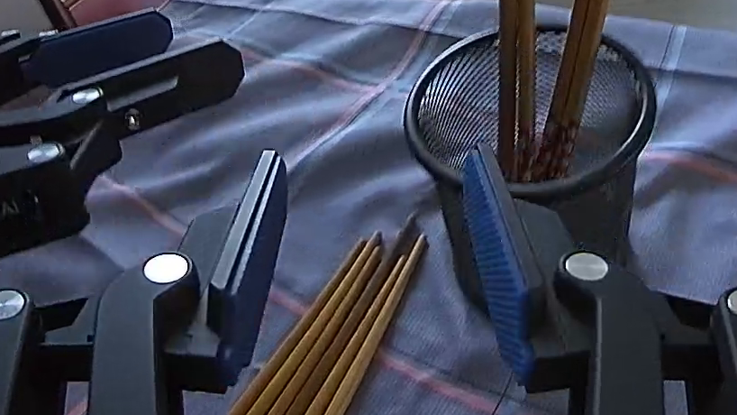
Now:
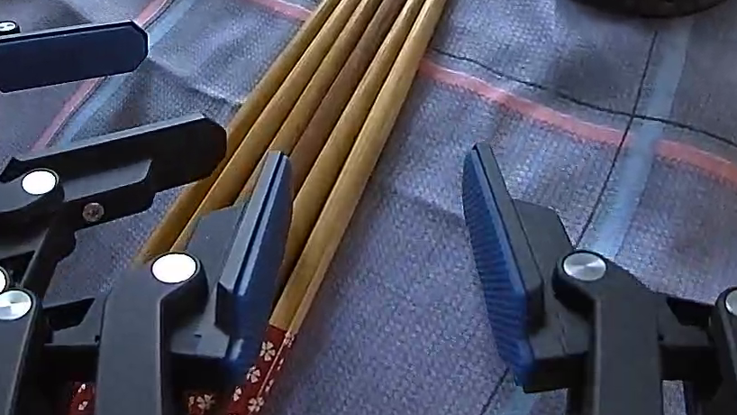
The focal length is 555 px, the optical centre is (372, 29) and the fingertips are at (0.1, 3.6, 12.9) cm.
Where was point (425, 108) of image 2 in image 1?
[375, 382]
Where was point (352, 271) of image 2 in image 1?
out of view
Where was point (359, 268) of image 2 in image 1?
out of view
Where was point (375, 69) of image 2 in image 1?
[345, 357]
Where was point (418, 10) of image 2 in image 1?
[375, 317]
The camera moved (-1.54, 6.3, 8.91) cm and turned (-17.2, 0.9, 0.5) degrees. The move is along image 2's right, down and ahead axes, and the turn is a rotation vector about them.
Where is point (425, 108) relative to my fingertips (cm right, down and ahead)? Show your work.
Match in image 1: (375, 382)
Lens distortion: too large to triangulate
Depth: about 14.8 cm
Right of the camera = (x - centre x) * depth / focal length = (425 - 372) * 14.8 / 555 = 1.4 cm
Down from the camera = (y - centre y) * depth / focal length = (108 - 29) * 14.8 / 555 = 2.1 cm
From the fingertips = (right, down, depth) - fingertips = (1.4, 2.1, 14.8) - (0.1, 3.6, 12.9) = (1.3, -1.5, 1.9) cm
If I closed now, would that point be between the fingertips? no
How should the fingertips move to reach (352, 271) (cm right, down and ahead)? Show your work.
Match in image 1: out of view, so can't triangulate
Depth: about 12.4 cm
Right of the camera: about -0.5 cm
Down from the camera: about 5.8 cm
From the fingertips = (right, down, depth) - fingertips = (-0.5, 5.8, 12.4) - (0.1, 3.6, 12.9) = (-0.6, 2.2, -0.5) cm
If I closed now, would that point be between the fingertips? no
